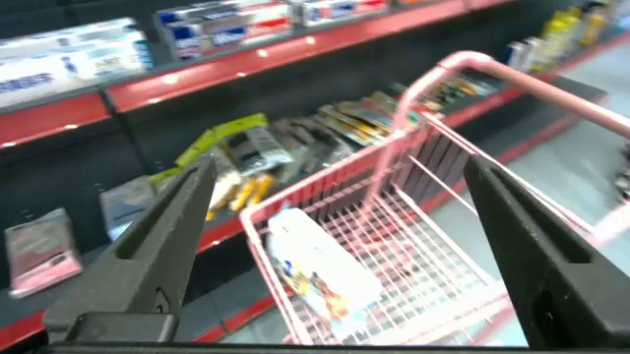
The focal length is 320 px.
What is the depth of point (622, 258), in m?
1.26
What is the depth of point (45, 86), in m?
0.48
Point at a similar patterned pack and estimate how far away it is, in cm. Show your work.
Location: (320, 265)
Edge pixels: (274, 216), (361, 313)
Size in the image = √((361 − 274)² + (313 − 216)²) = 130 px
Real size ≈ 21.7 cm
Depth = focal length × real size ÷ size in the image = 320 × 21.7 ÷ 130 = 53.4 cm
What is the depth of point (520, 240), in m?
0.09
